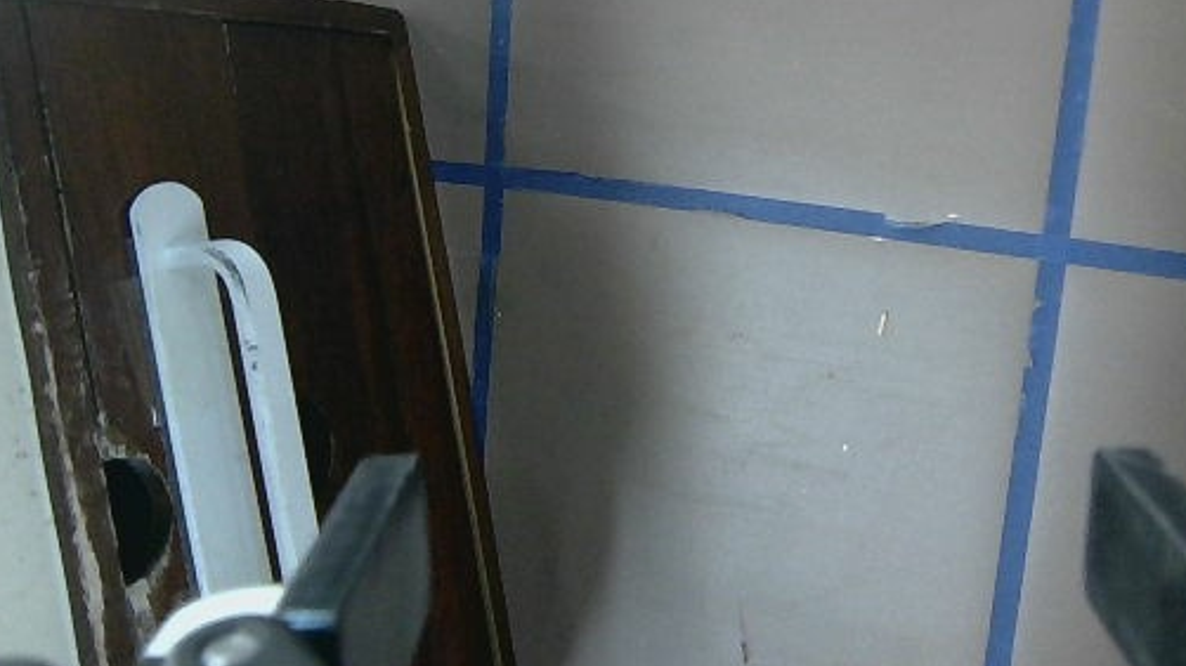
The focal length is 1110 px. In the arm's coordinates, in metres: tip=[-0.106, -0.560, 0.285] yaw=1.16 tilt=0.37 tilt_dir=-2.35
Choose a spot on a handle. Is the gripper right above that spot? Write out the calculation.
Handle: pixel (178, 258)
Where the gripper would land: (966, 255)
Error right in the image ≈ -0.220 m
Error up in the image ≈ 0.012 m
Image right, in the arm's axes = (cos(yaw), sin(yaw)) = (cos(1.16), sin(1.16)) = (0.399, 0.917)
Image up, in the arm's axes = (-sin(yaw), cos(yaw)) = (-0.917, 0.399)
Move = error right * image right + error up * image up = -0.220 * (0.399, 0.917) + 0.012 * (-0.917, 0.399) = (-0.099, -0.197) m
Target = tip + move = (-0.106, -0.560) + (-0.099, -0.197) = (-0.205, -0.757) m
Length of the move = sqrt((-0.099)^2 + (-0.197)^2) = 0.220 m
Lined up (within 0.02 m)? 0.220 >= 0.02, so no
